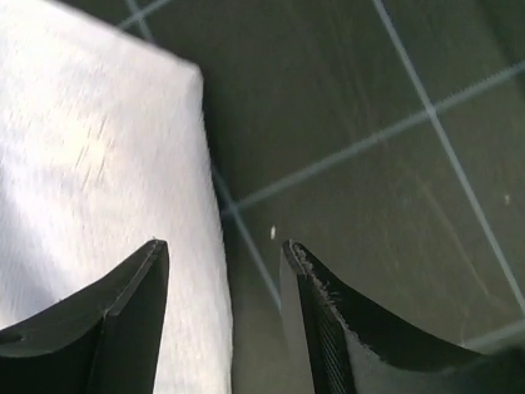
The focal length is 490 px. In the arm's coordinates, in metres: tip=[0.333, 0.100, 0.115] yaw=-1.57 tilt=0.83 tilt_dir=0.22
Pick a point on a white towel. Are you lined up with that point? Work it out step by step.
White towel: at (74, 144)
Where the gripper would land if it went straight down: (270, 221)
Offset right in the image ~ -0.105 m
Offset up in the image ~ 0.037 m
Image right, in the arm's axes = (cos(yaw), sin(yaw)) = (cos(-1.57), sin(-1.57)) = (0.001, -1.000)
Image up, in the arm's axes = (-sin(yaw), cos(yaw)) = (1.000, 0.001)
Move = offset right * image right + offset up * image up = -0.105 * (0.001, -1.000) + 0.037 * (1.000, 0.001) = (0.037, 0.105) m
Goal = tip + move = (0.333, 0.100) + (0.037, 0.105) = (0.370, 0.205) m
Length of the move = sqrt(0.037**2 + 0.105**2) = 0.111 m
Lined up (within 0.02 m)? 0.111 >= 0.02, so no
